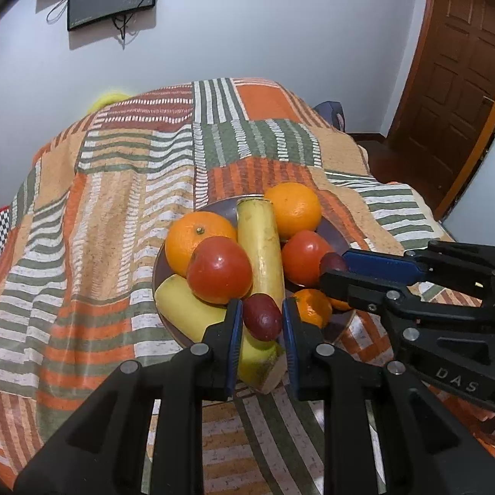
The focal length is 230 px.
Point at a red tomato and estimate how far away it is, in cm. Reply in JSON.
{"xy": [219, 270], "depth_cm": 13.9}
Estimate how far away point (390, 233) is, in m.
0.26
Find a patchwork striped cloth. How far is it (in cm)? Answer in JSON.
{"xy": [82, 229], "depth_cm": 20.0}
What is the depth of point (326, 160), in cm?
38.1
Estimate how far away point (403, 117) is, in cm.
149.4
